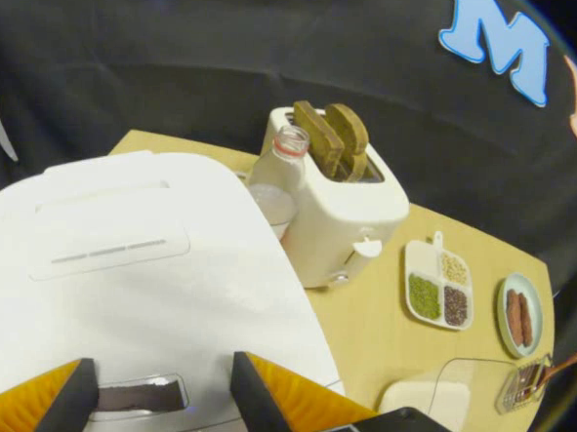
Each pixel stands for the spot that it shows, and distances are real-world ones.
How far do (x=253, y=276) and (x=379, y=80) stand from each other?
407 mm

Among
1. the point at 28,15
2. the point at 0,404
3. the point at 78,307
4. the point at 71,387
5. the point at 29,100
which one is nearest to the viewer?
the point at 0,404

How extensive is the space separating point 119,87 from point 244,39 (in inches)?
8.67

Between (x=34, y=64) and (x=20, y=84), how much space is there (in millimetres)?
61

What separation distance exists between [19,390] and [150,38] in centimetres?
48.6

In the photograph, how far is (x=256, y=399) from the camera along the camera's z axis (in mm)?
108

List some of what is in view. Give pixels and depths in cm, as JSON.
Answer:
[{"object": "white toaster", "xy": [341, 216], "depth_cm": 33.0}, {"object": "white rice cooker", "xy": [121, 267], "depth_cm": 16.5}, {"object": "small bottle", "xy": [285, 155], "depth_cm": 33.3}]

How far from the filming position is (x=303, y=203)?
0.362m

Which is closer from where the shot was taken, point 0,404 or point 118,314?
point 0,404

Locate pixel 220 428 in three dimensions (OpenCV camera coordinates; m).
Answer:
(-0.021, 0.121, 0.122)

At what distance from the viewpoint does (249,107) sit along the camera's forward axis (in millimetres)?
467

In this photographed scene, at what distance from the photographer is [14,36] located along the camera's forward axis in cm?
28.5

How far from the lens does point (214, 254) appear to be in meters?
0.190

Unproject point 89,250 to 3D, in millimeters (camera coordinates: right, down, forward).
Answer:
(-124, 25, 166)

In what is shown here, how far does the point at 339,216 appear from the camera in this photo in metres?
0.331

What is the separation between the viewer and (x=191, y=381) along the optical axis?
0.440 ft

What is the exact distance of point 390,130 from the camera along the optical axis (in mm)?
498

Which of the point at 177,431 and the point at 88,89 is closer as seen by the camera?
the point at 177,431
